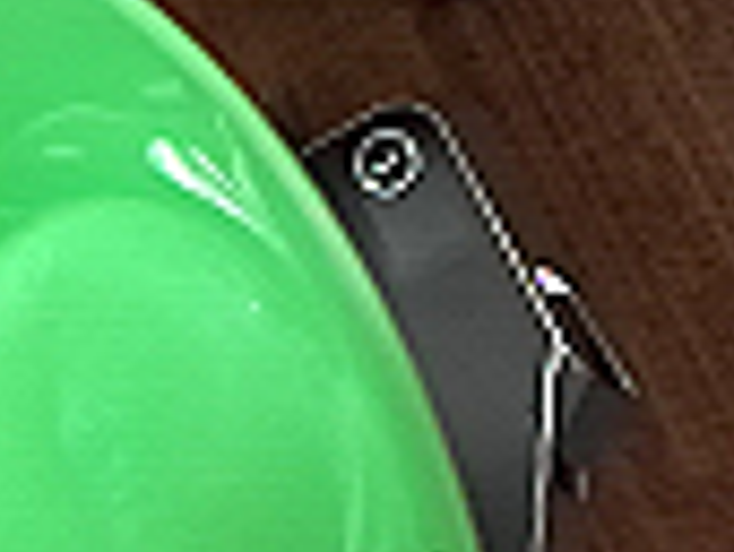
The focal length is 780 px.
Prompt: does pixel (375,452) sit further than 0.3 metres away from the lens
A: No
B: Yes
Response: A

Prompt: Of pixel (272,530) and pixel (626,340), which is a longer way from the camera?
A: pixel (272,530)
B: pixel (626,340)
Response: B

Prompt: distance from camera to pixel (531,4)?
A: 0.429 metres
B: 0.884 metres
C: 1.268 metres
D: 0.616 metres
Response: B

Prompt: Depth of pixel (436,168) from the viewer?
A: 1.290 metres
B: 0.643 metres
C: 2.589 metres
D: 5.194 metres
Response: B

